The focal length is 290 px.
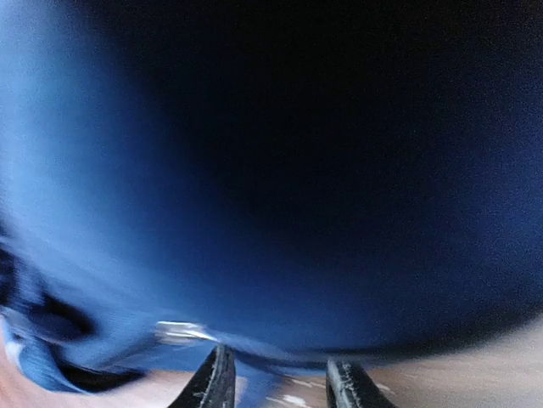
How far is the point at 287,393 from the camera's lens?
139 mm

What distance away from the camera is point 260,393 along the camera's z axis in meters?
0.14

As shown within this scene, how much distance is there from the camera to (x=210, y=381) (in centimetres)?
6.7

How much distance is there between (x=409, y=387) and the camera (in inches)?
4.97

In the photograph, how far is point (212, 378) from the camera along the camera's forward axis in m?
0.07

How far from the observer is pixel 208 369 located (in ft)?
0.24

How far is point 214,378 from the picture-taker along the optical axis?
0.07 m

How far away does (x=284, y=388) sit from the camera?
0.14 metres
